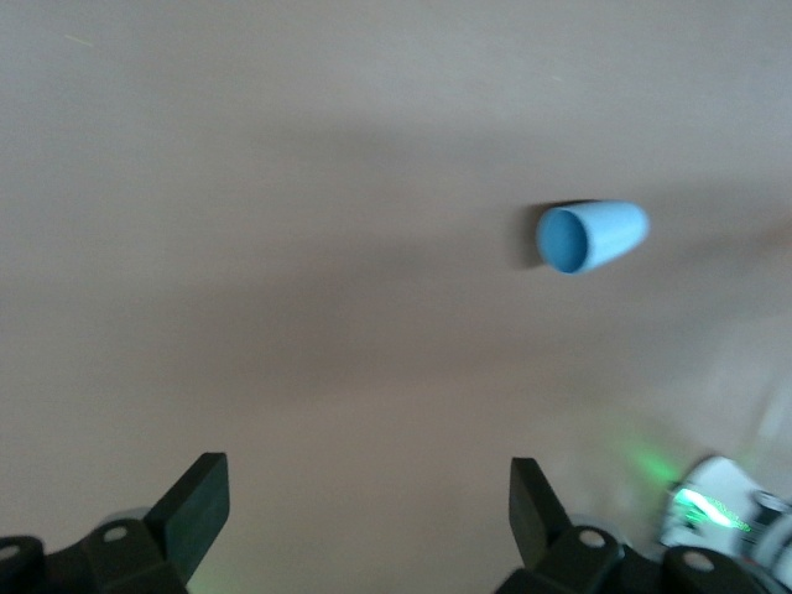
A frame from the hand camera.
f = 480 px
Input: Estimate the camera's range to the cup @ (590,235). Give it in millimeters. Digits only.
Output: 506
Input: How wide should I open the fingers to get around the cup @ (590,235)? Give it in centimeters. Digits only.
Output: 7.6
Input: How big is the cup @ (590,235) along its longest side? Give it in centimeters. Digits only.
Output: 13.2
